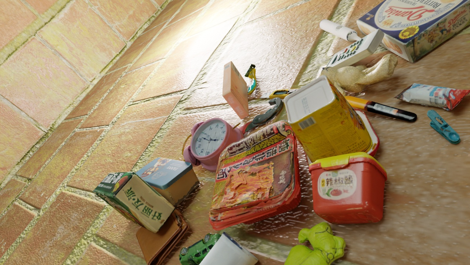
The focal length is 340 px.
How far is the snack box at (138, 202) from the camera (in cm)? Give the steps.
Opposite edges: (105, 176), (164, 223)
Real size ≈ 16.3 cm
Apparent size = sqrt((164 - 105)^2 + (223 - 176)^2) = 75 px
Distance = focal length * real size / apparent size = 340 * 16.3 / 75 = 73.9 cm
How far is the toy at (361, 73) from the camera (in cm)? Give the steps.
Opposite edges: (317, 76), (397, 59)
Real size ≈ 14.8 cm
Apparent size = sqrt((397 - 317)^2 + (76 - 59)^2) = 82 px
Distance = focal length * real size / apparent size = 340 * 14.8 / 82 = 61.4 cm
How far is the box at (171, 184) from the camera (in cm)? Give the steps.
Opposite edges: (153, 159), (191, 192)
Real size ≈ 11.3 cm
Apparent size = sqrt((191 - 153)^2 + (192 - 159)^2) = 50 px
Distance = focal length * real size / apparent size = 340 * 11.3 / 50 = 76.8 cm
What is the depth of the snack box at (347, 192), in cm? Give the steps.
Opposite edges: (311, 178), (386, 178)
Real size ≈ 10.2 cm
Apparent size = 386 - 311 = 75 px
Distance = focal length * real size / apparent size = 340 * 10.2 / 75 = 46.2 cm
